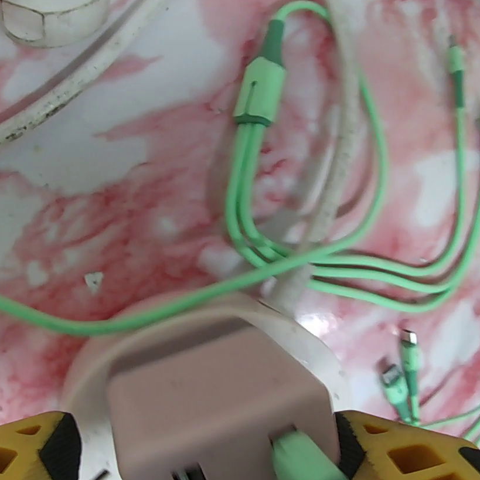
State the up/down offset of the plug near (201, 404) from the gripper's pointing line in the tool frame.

Just 2.2 centimeters up.

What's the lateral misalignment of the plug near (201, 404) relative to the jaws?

Probably 0.5 centimeters right.

